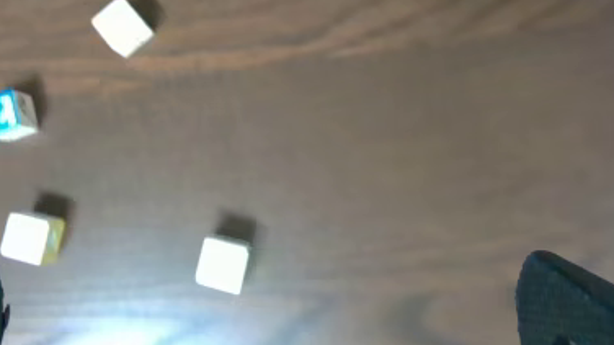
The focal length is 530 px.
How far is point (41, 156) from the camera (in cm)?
42.3
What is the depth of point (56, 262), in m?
0.409
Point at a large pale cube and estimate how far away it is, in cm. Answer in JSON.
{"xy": [120, 23], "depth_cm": 40.3}
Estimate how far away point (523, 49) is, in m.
0.399
